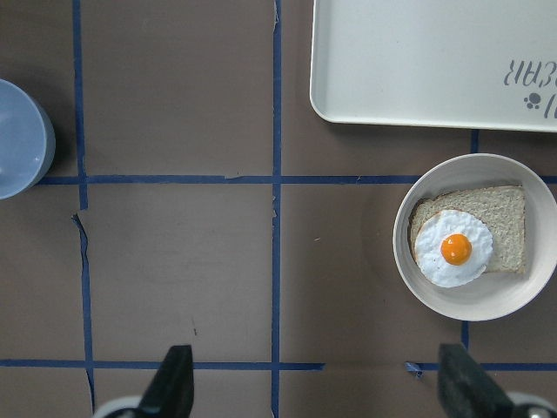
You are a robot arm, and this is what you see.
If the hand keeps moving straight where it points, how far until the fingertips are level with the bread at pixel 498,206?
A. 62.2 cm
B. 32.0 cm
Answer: B
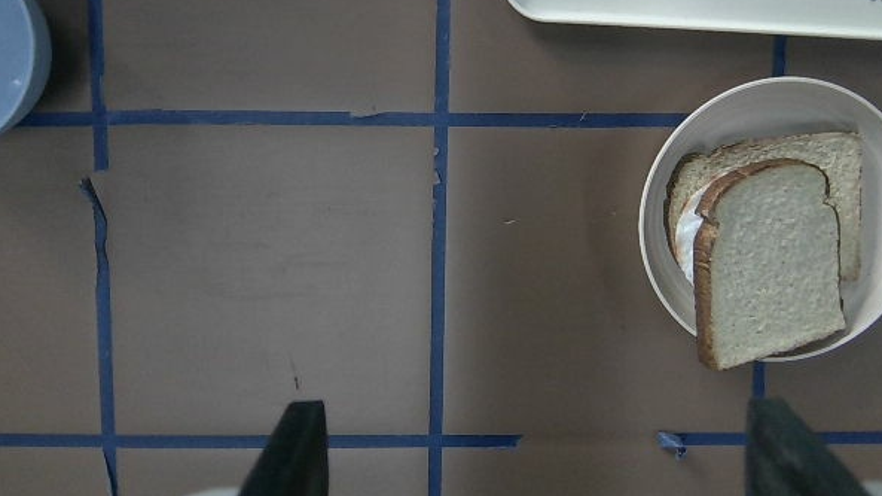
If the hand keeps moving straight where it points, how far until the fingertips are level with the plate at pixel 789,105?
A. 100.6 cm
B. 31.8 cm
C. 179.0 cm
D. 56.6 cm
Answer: B
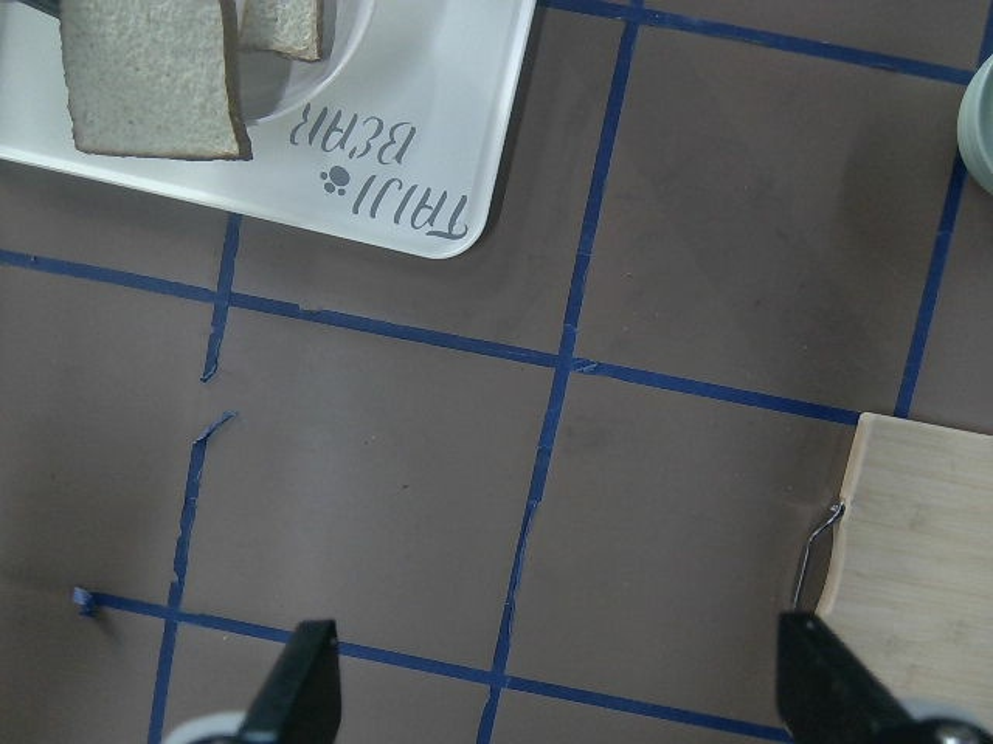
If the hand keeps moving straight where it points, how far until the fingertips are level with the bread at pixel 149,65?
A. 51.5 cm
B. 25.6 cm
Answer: B
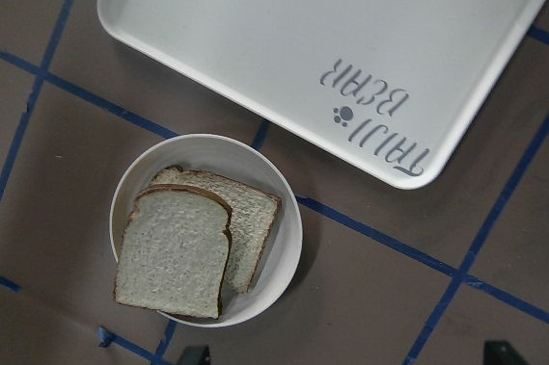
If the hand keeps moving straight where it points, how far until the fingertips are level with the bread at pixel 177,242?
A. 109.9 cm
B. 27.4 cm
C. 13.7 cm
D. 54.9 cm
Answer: B
